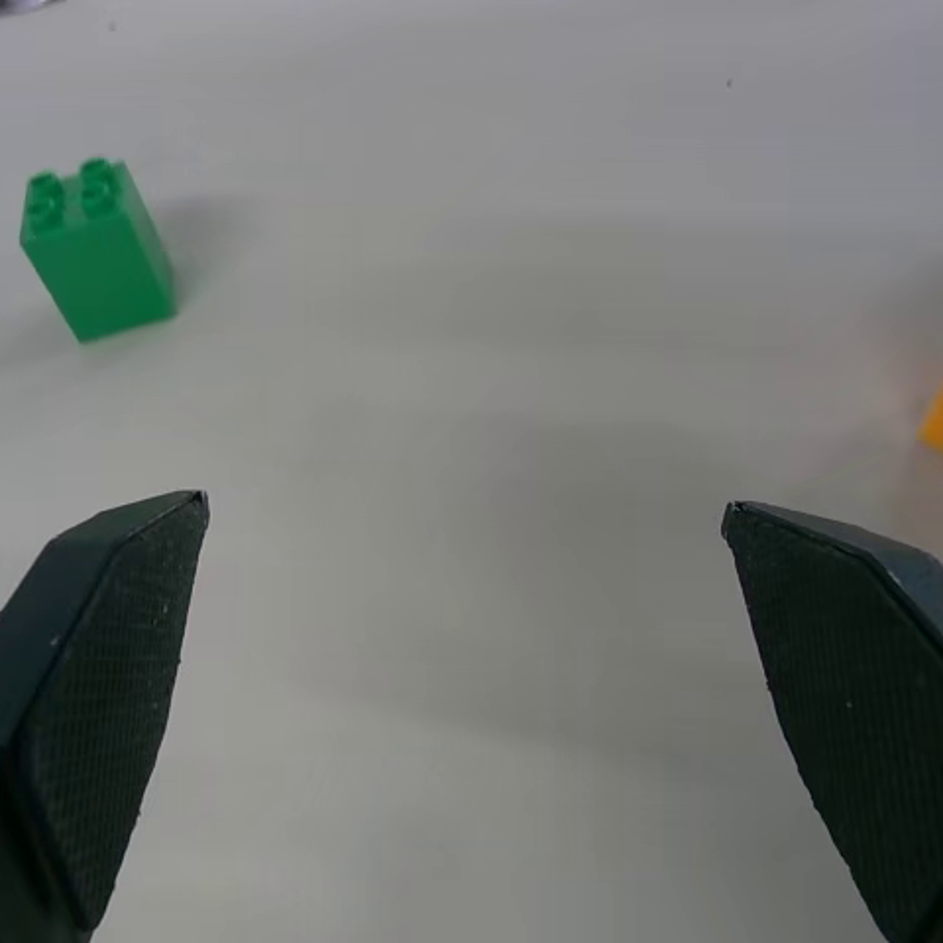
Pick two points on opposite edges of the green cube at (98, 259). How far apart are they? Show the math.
Actual size ~ 5.4 cm
Edges: (60, 176), (131, 329)
Size in pixels = sqrt((131 - 60)**2 + (329 - 176)**2) = 169 px
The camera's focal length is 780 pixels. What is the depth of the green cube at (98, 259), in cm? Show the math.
Depth = focal length * actual size / size in pixels = 780 * 5.4 / 169 = 24.9 cm
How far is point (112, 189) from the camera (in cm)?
24.0
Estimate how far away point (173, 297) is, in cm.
26.8
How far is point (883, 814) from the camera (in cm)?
7.0
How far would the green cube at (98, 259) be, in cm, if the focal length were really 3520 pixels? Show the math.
Depth = focal length * actual size / size in pixels = 3520 * 5.4 / 169 = 112.5 cm
